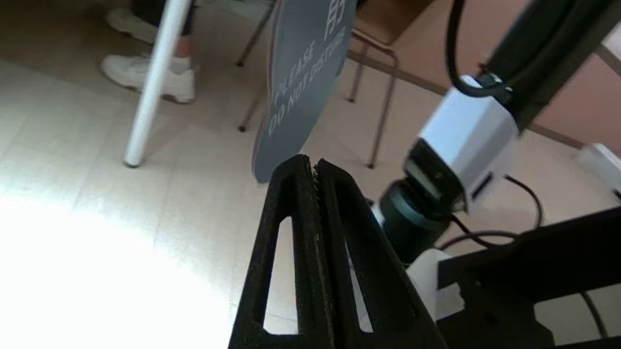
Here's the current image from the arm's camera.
Roughly how much farther back than the surface at x=52, y=312 is the surface at x=601, y=119?
A) 21 ft B) 6 ft C) 42 ft D) 11 ft
Answer: B
Along the viewing direction, how far away is the surface at x=76, y=276?
A) 7 ft B) 3 ft
Answer: B
From the camera's viewpoint, is the surface at x=326, y=129 closer in than the surface at x=22, y=275?
A) Yes B) No
Answer: B
